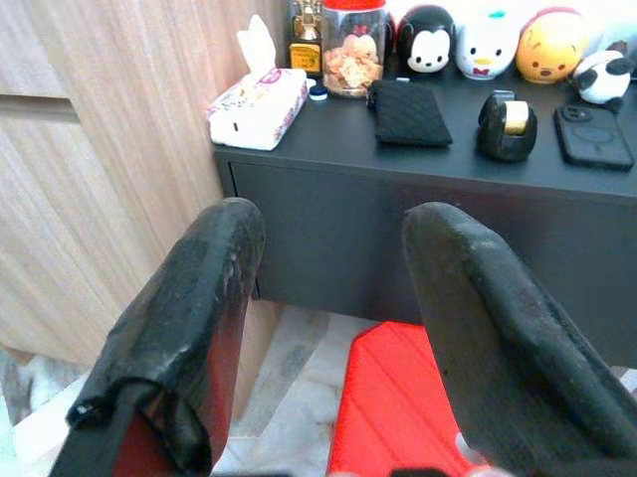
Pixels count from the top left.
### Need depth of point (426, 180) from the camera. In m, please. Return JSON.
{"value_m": 0.528}

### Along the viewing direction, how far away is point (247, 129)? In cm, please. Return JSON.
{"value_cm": 55.5}

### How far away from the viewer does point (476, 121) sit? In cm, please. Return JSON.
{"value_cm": 61.2}

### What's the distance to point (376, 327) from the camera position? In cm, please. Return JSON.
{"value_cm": 50.4}

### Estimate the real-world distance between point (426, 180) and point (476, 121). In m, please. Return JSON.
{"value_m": 0.163}

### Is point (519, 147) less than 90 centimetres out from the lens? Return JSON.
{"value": true}

